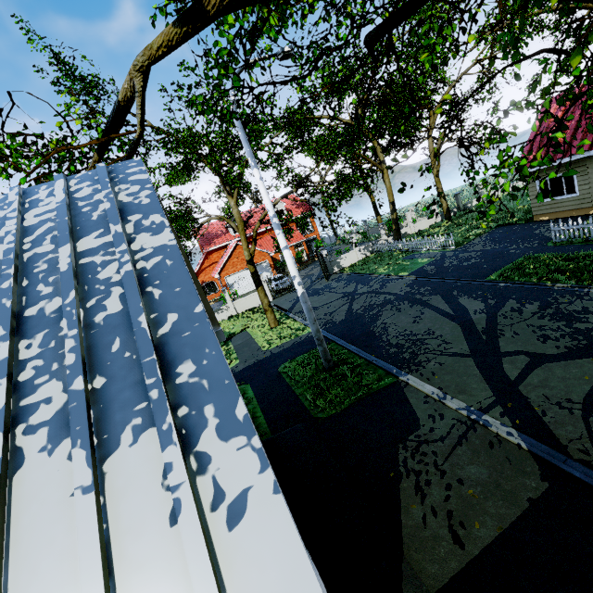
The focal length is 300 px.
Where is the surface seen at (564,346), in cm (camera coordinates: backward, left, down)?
(-757, -685, 129)

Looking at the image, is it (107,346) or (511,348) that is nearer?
(107,346)

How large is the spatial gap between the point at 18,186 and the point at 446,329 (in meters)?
11.4

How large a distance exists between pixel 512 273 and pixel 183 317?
48.4 ft

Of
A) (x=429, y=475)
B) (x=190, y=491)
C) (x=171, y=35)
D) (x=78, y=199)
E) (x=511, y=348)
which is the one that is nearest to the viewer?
(x=190, y=491)

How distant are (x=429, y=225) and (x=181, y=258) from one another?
106 ft

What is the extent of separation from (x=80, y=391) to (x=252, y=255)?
1548 centimetres

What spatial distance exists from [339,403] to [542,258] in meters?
11.6

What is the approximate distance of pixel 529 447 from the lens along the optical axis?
5414 millimetres

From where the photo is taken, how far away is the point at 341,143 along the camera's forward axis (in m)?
14.0

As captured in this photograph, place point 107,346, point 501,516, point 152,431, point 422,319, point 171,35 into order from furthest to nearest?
point 422,319 → point 501,516 → point 171,35 → point 107,346 → point 152,431

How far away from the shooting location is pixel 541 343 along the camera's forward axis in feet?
26.3

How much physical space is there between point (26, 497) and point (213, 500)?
3.47ft

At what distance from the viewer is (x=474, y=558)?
13.6 ft

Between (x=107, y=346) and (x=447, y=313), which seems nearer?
(x=107, y=346)

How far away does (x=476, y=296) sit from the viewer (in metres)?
12.2

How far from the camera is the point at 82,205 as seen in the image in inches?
128

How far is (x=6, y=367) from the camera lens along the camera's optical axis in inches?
81.7

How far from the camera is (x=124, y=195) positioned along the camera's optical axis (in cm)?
334

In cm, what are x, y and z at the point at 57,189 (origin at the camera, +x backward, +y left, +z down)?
(-336, 271, -121)

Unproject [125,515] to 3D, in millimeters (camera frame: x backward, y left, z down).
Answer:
(-1589, 916, 1174)

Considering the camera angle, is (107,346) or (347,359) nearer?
(107,346)

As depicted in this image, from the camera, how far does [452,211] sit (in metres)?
31.3
